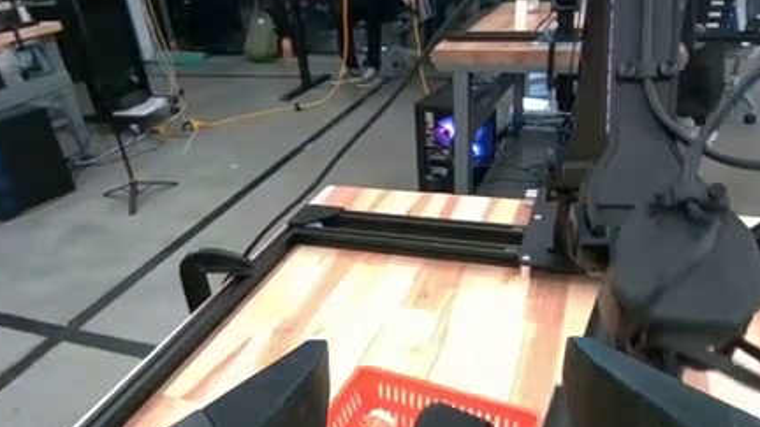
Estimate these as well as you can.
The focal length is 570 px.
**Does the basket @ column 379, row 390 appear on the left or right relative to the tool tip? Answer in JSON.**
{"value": "left"}

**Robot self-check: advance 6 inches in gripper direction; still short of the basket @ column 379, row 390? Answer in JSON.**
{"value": true}

